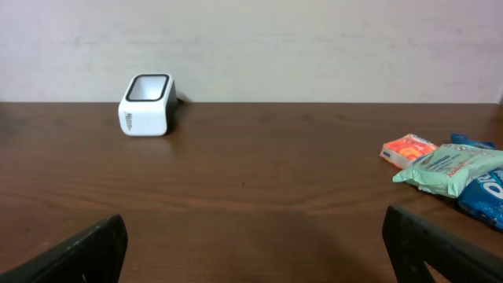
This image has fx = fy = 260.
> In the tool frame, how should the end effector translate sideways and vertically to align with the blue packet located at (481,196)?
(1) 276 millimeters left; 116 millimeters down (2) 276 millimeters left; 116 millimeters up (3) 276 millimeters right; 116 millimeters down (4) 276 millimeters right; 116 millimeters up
3
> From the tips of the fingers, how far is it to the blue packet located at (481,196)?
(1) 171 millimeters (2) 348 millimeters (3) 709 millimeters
2
